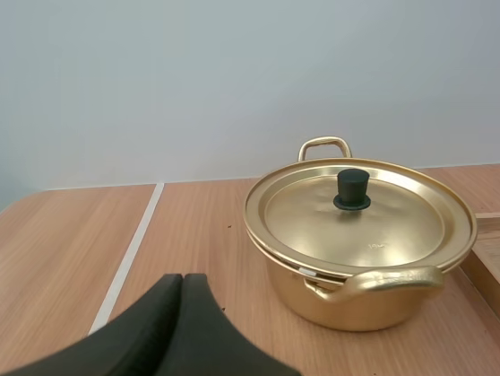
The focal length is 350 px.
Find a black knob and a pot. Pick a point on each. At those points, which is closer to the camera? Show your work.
Black knob: pixel (352, 189), depth ≈ 26.1 cm
Pot: pixel (346, 301), depth ≈ 21.4 cm
Depths: 21.4 < 26.1
Answer: pot
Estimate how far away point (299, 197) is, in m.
0.296
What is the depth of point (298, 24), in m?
0.388
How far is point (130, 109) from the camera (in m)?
0.452
